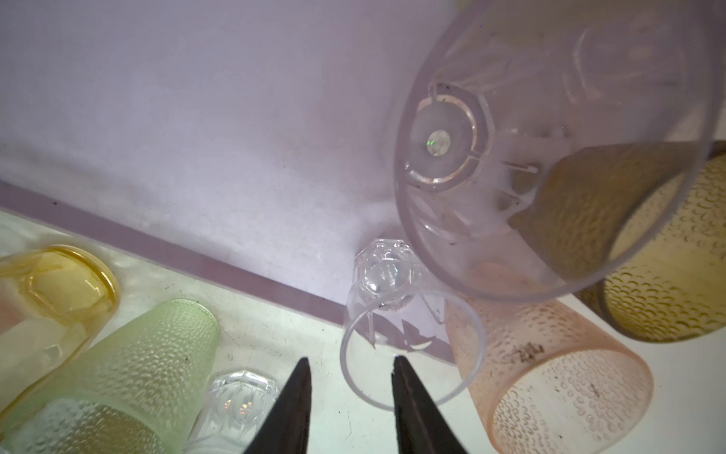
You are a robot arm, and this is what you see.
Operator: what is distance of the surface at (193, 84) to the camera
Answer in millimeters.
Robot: About 135 millimeters from the camera.
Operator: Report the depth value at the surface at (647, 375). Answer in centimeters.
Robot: 10.9 centimeters from the camera.
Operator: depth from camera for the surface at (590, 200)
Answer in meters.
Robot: 0.102 meters, roughly.
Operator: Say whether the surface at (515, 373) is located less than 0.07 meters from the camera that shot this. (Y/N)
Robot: N
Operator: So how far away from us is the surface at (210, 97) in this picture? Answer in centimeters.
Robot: 13.7 centimeters, roughly.
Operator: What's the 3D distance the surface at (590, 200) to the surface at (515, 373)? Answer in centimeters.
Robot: 7.4 centimeters or so.
